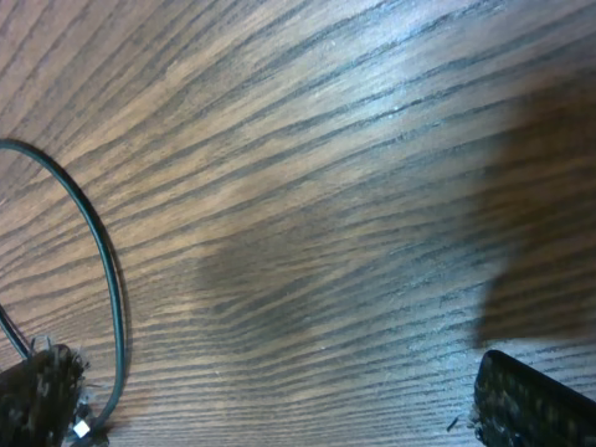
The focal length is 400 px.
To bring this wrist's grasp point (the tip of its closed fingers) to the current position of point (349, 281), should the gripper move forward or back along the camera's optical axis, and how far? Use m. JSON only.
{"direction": "forward", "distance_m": 0.022}

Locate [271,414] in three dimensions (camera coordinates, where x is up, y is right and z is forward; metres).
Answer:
(-0.070, -0.010, 0.147)

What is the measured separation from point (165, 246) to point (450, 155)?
96mm

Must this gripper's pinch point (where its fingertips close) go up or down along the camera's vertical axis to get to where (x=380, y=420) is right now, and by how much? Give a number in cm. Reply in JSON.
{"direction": "down", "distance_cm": 2.9}

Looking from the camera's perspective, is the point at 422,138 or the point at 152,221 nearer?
the point at 422,138

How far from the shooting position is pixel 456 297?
107 millimetres

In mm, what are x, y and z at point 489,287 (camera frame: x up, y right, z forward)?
(-16, 48, 102)

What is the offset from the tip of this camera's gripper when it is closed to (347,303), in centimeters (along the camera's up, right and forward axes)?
(1.1, 1.8, 2.5)

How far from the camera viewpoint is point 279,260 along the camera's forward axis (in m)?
0.12

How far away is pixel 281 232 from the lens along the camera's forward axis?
12.0 cm

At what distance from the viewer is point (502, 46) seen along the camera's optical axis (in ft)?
0.28

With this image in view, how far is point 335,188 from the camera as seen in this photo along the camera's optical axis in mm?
109

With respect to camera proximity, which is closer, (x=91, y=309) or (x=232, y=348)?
(x=232, y=348)

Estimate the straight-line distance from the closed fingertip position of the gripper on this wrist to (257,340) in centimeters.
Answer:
4.5

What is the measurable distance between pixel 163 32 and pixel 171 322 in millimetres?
100

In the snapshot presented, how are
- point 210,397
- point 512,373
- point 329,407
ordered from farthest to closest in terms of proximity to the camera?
point 210,397 → point 329,407 → point 512,373

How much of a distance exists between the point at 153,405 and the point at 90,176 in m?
0.10

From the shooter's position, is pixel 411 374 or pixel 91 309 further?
pixel 91 309

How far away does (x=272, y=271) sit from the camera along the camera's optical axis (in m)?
0.13

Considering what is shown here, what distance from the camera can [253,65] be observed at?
10.6 cm

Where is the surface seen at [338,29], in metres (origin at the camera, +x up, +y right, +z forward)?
(0.046, 0.010, 0.096)

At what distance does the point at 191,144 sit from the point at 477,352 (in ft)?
0.33

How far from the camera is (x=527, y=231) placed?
0.311 feet

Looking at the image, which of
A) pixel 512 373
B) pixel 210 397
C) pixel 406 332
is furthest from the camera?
pixel 210 397

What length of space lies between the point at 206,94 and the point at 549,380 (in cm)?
10.6

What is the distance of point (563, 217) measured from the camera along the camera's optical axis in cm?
9.1
